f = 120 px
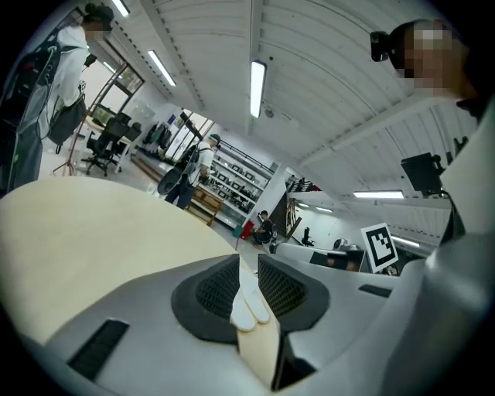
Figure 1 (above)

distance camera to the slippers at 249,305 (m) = 0.32
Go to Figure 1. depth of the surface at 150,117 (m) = 2.97
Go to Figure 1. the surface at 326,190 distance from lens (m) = 3.69
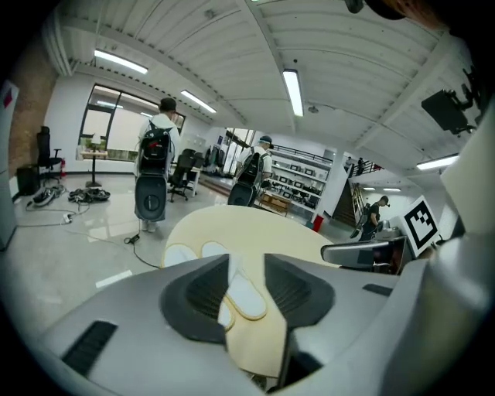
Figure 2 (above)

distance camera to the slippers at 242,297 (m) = 0.23
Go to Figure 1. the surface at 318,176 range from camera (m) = 3.64
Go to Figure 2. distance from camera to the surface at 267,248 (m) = 0.48
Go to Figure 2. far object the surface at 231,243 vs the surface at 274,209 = surface at 274,209
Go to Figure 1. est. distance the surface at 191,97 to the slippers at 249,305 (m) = 4.82
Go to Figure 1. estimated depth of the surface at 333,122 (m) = 1.55
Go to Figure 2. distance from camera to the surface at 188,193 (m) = 3.01
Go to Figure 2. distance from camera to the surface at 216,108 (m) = 3.41
